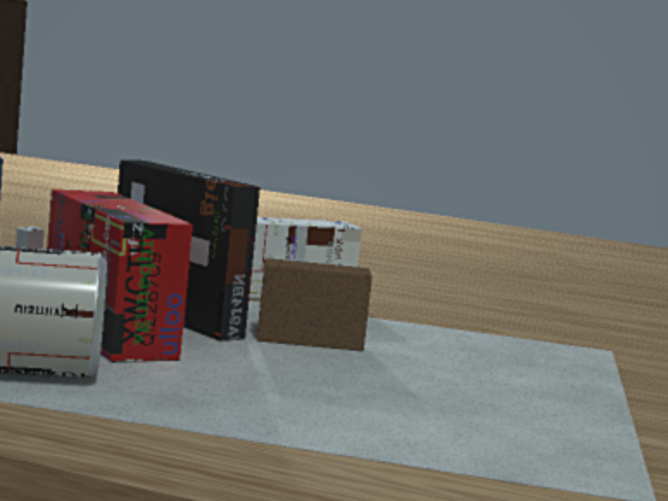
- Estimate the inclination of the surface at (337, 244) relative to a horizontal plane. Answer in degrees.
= 90
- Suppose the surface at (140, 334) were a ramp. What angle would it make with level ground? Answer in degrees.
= 90
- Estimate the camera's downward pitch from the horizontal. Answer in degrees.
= 9
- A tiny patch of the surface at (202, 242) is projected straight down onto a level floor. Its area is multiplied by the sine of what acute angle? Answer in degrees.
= 0
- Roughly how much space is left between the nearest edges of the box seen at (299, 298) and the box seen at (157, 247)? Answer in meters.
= 0.07
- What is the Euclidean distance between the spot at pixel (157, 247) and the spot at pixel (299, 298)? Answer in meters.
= 0.12
